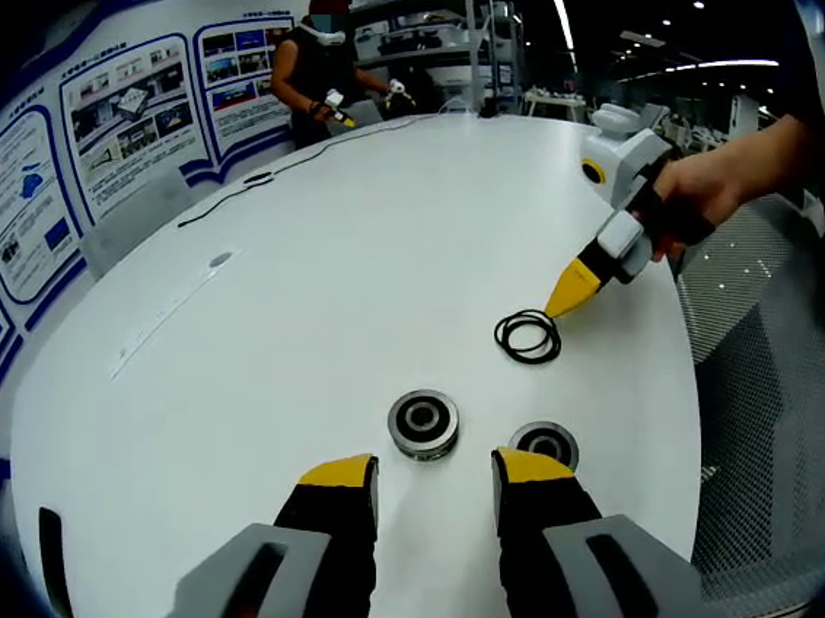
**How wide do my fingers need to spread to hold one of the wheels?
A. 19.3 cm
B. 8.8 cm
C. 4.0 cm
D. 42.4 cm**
C

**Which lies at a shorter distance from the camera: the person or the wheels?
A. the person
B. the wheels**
B

